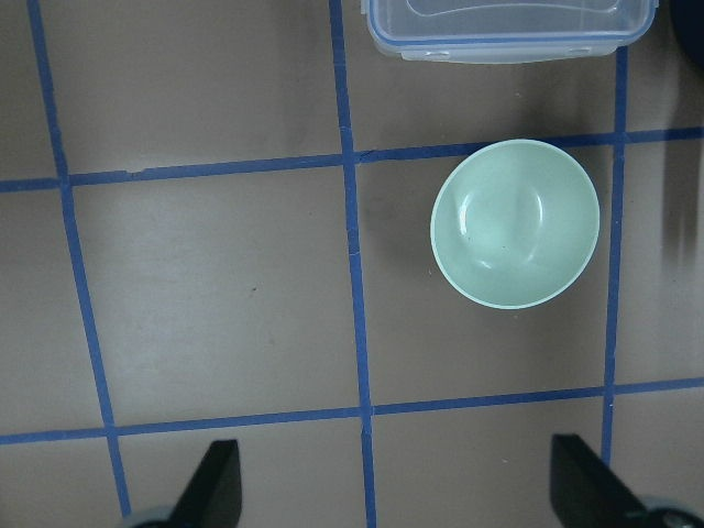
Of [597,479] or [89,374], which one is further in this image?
[89,374]

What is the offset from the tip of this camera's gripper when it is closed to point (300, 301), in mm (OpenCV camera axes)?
(-61, -24, 310)

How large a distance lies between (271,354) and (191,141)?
0.204 m

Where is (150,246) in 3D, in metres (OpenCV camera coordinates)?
(-0.181, -0.017, 0.454)

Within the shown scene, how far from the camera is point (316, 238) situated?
45.8 cm

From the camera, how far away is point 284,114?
1.426 ft

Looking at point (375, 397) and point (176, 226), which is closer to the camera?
point (176, 226)

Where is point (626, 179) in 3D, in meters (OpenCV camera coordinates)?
(0.245, -0.077, 0.457)

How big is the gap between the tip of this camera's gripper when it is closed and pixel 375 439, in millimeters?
361

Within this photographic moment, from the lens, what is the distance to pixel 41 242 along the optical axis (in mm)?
447

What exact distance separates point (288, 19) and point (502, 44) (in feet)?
0.577

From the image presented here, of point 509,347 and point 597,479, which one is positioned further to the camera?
point 509,347

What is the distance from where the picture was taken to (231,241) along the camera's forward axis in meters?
0.456

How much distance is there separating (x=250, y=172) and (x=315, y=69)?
0.102 meters

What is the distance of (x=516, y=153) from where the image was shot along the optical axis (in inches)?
16.43

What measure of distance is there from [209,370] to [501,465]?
0.998 ft

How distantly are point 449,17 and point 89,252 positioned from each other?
1.163 ft

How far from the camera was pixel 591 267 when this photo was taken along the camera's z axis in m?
0.473

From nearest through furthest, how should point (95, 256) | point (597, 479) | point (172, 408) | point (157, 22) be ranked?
1. point (597, 479)
2. point (157, 22)
3. point (95, 256)
4. point (172, 408)

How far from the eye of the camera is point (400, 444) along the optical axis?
1.658 feet

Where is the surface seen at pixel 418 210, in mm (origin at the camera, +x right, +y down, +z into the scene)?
(58, -49, 456)

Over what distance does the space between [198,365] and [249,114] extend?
0.767 feet

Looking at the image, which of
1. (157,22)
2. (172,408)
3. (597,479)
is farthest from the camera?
(172,408)

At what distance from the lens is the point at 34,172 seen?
0.436 m

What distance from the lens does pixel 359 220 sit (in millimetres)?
456

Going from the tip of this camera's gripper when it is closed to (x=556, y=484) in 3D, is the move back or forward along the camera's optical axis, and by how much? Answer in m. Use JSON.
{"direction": "back", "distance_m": 0.018}

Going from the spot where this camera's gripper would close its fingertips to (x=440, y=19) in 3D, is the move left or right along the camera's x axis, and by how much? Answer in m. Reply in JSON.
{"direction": "right", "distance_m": 0.047}
